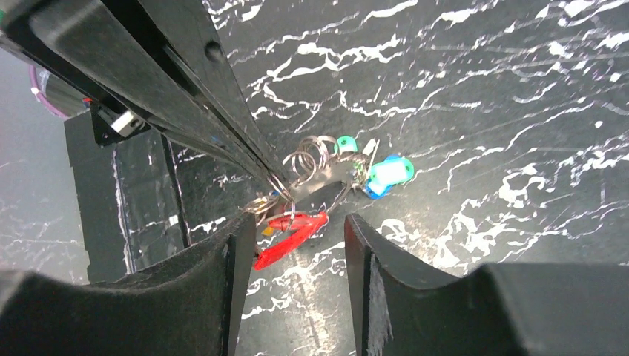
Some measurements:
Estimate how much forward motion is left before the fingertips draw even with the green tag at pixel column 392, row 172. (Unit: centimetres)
12.2 cm
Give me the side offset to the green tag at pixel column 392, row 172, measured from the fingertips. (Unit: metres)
right 0.084 m
